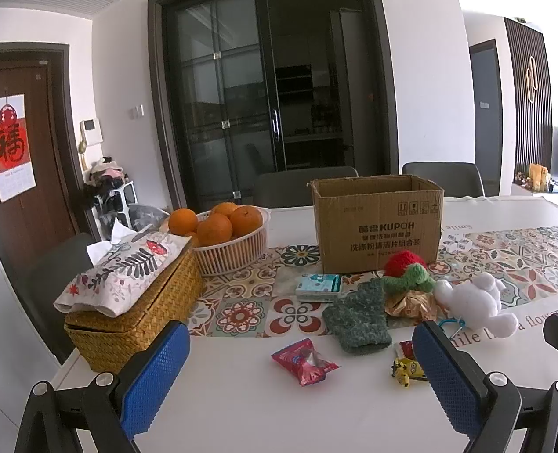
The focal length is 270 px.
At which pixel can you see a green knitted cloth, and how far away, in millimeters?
(356, 318), 343 millimeters

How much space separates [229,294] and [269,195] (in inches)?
19.87

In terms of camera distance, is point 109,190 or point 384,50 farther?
point 109,190

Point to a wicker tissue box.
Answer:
(132,302)

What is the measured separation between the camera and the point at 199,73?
5.248ft

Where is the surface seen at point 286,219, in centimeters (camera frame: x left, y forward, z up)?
(-2.3, 81.1, 2.2)

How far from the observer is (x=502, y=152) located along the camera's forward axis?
2.25m

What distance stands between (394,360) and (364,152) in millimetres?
1736

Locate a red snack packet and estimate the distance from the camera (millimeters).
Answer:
[304,360], 288 millimeters

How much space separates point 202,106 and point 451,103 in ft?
5.46

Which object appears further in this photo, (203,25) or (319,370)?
(203,25)

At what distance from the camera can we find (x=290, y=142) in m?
1.87

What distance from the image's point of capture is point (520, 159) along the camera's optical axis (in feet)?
6.60

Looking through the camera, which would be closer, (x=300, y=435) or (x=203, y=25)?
(x=300, y=435)

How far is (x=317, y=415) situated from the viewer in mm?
239

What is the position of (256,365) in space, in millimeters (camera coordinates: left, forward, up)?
(33, 322, -183)

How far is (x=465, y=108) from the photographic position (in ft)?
4.45

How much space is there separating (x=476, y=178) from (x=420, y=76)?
0.89 metres

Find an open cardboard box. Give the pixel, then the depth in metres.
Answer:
[377, 221], 0.441 metres

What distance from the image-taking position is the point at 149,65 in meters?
1.50

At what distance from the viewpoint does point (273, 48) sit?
1570mm
